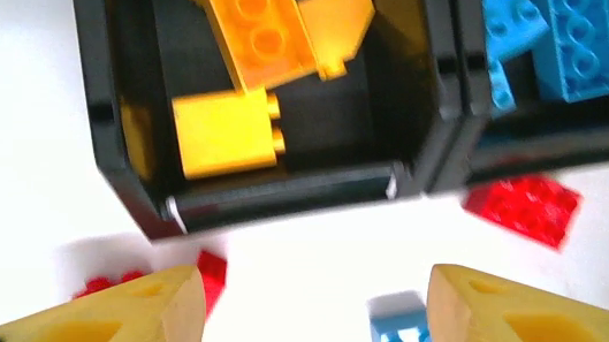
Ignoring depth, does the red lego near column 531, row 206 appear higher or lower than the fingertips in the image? Higher
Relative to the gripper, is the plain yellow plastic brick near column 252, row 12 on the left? Yes
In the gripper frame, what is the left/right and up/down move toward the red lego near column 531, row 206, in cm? 10.9 to the right, 6.4 down
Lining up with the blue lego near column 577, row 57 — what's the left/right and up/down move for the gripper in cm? 12.8 to the right, 0.5 up
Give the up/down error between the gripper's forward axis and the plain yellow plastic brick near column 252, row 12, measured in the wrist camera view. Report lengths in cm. 3.4 up
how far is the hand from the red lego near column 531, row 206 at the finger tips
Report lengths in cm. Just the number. 17.1
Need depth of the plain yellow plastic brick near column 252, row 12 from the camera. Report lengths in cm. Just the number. 17.3
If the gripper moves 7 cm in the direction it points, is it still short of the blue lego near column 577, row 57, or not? Yes
